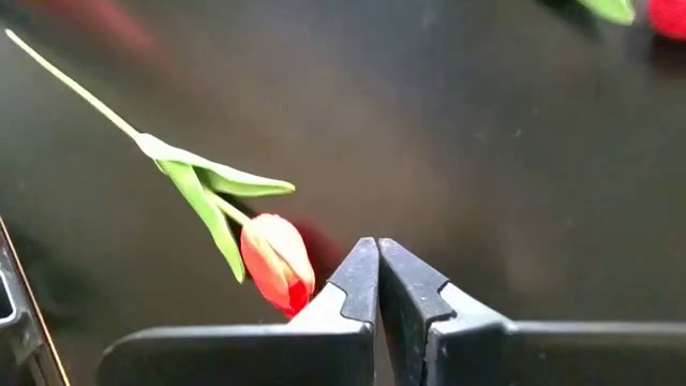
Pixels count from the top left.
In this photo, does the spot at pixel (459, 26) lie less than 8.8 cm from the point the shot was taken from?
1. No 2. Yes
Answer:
1
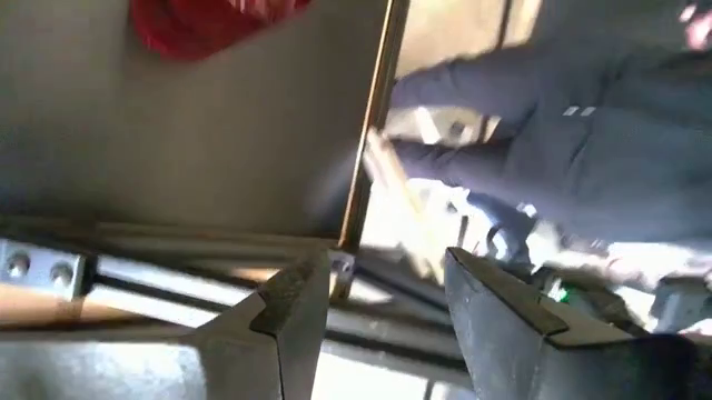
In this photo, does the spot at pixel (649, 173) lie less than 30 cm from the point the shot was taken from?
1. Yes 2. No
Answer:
2
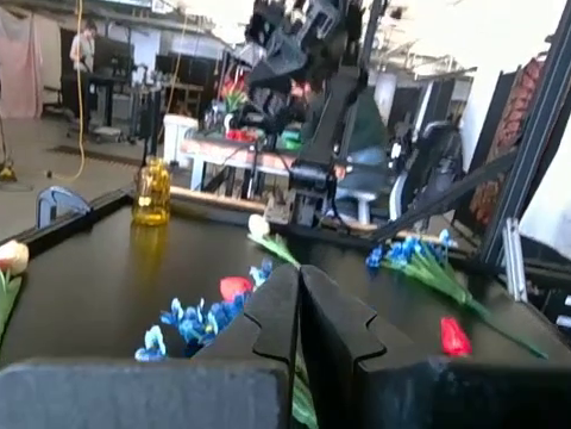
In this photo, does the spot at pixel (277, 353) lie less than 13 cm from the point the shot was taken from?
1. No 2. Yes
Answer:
2
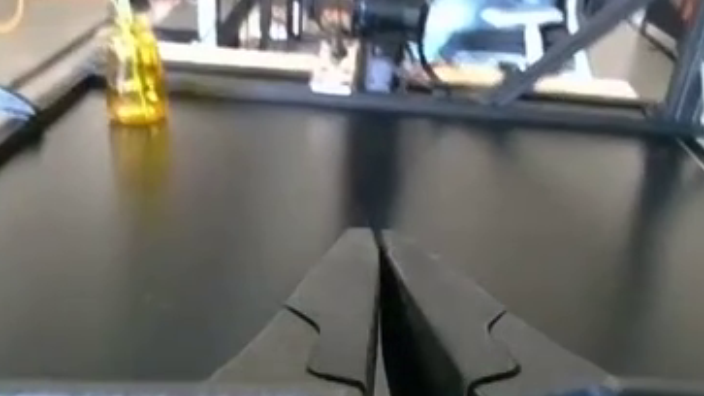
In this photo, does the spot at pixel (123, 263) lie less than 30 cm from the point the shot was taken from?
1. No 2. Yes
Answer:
1
